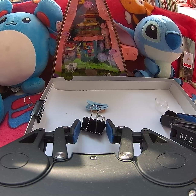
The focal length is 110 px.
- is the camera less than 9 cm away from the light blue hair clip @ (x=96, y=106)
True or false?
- false
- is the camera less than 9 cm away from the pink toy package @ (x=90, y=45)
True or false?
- false
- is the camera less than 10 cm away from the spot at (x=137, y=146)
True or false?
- false
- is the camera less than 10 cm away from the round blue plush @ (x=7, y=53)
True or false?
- false
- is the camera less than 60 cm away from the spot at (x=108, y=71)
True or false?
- true
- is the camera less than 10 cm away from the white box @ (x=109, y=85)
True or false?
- false
